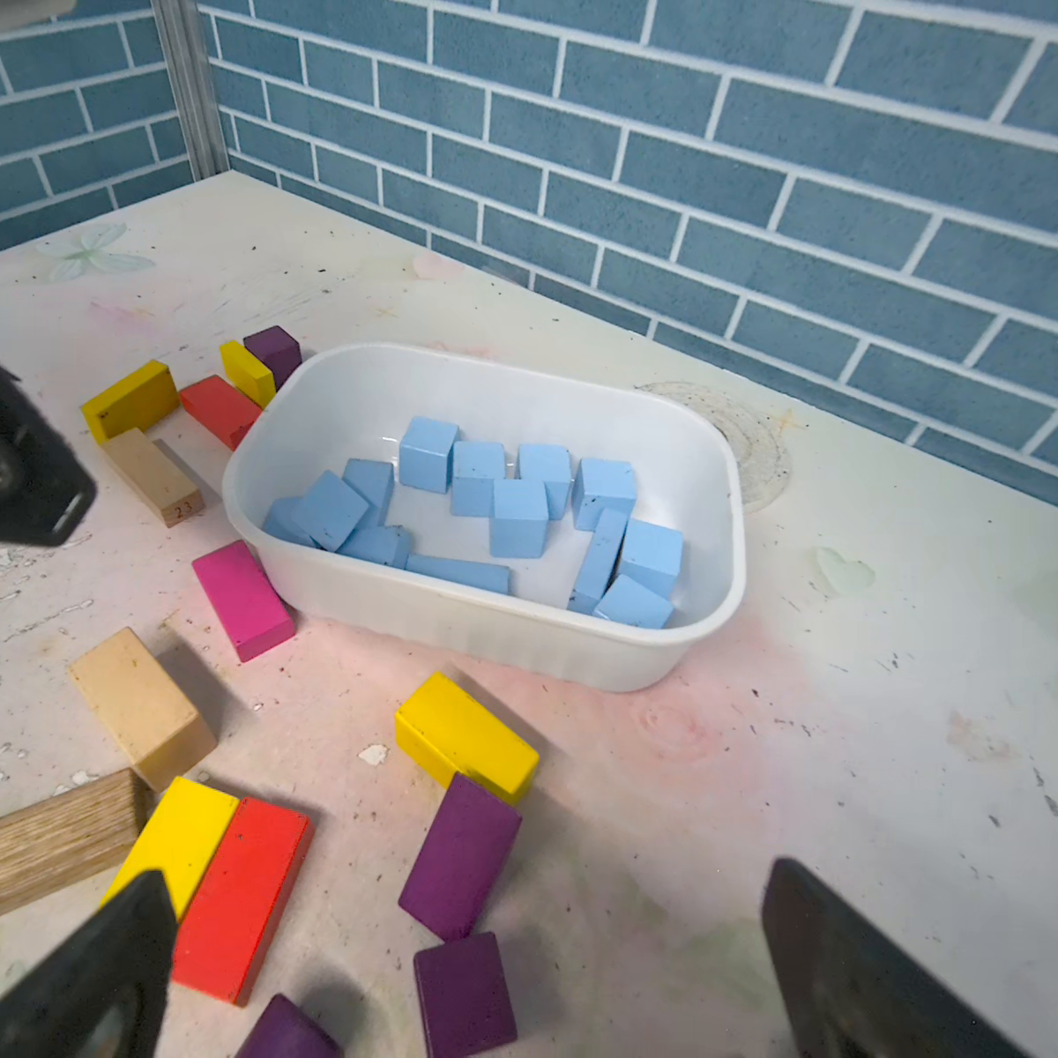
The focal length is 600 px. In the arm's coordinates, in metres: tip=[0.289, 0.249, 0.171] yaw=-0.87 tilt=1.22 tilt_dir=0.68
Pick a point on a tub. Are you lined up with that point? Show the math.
Tub: at (478, 633)
Where the gripper would land if lowered straight down: (434, 1019)
Gap right in the picture ≈ 0.016 m
Gap up in the picture ≈ 0.135 m
Picture right, in the arm's axes = (cos(yaw), sin(yaw)) = (cos(-0.87), sin(-0.87)) = (0.645, -0.764)
Picture up, in the arm's axes = (-sin(yaw), cos(yaw)) = (0.764, 0.645)
Move = gap right · picture right + gap up · picture up = 0.016 · (0.645, -0.764) + 0.135 · (0.764, 0.645) = (0.113, 0.075) m
Target = tip + move = (0.289, 0.249) + (0.113, 0.075) = (0.402, 0.324) m
Length of the move = √(0.113² + 0.075²) = 0.136 m
Lined up (within 0.02 m)? 0.136 ≥ 0.02, so no
